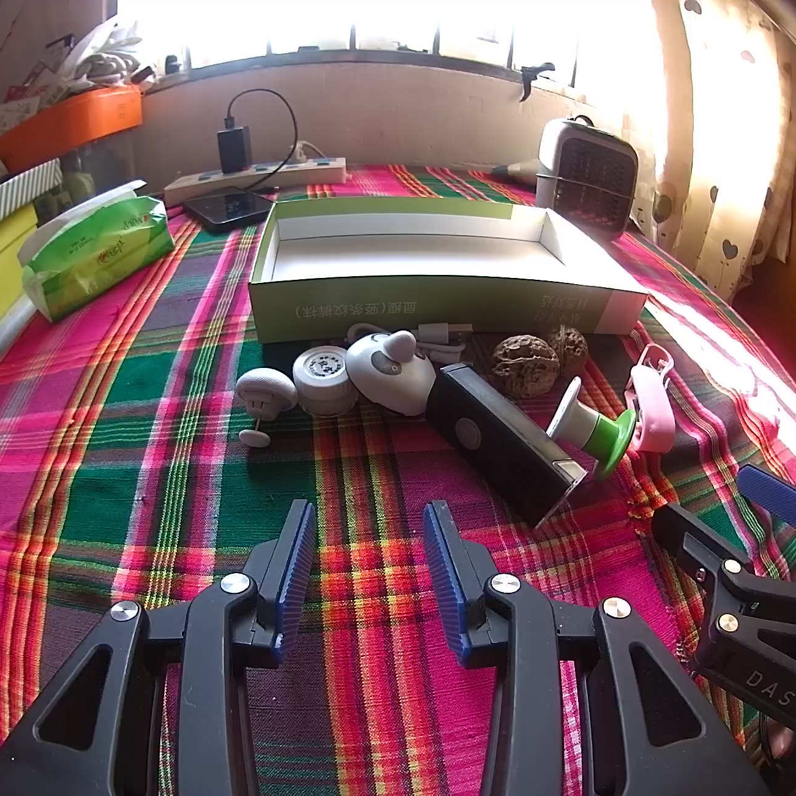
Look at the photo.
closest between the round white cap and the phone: the round white cap
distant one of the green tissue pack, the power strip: the power strip
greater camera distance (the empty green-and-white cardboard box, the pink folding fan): the empty green-and-white cardboard box
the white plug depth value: 14.3 cm
